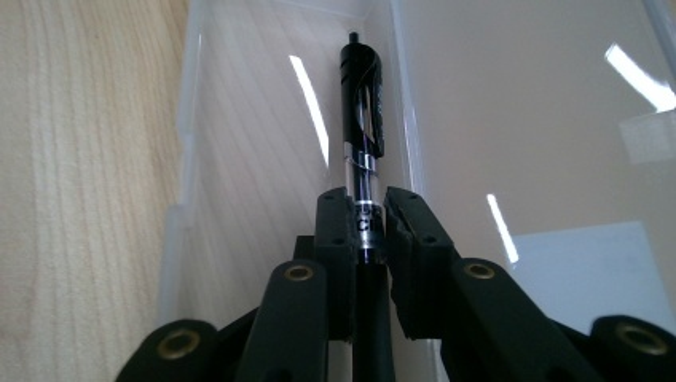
how far is it pixel x=188, y=207 to the black pen seen at x=362, y=96
[1] 6.5 cm
[2] 0.9 cm
[3] 1.8 cm
[4] 3.4 cm
Answer: 1
Give me the direct distance from pixel x=241, y=190 to pixel x=243, y=175. (in cm)
Answer: 0.5 cm
Give me the range from the camera to the black pen seen at x=362, y=96.
[1] 11.0 cm
[2] 6.4 cm
[3] 32.8 cm
[4] 19.0 cm
Answer: 1
Work out how much farther pixel x=563, y=21 lies from the camera than pixel x=94, y=174 does.
[1] 10.2 cm
[2] 6.4 cm
Answer: 1
Which is the more distant of pixel x=241, y=190 and pixel x=444, y=120?
[1] pixel x=444, y=120
[2] pixel x=241, y=190
Answer: 1
Out of pixel x=670, y=190 and pixel x=188, y=207, which one is the farther away?
[1] pixel x=188, y=207
[2] pixel x=670, y=190
Answer: 2
Let me know the depth of pixel x=243, y=175.
[1] 11.6 cm
[2] 16.6 cm
Answer: 1
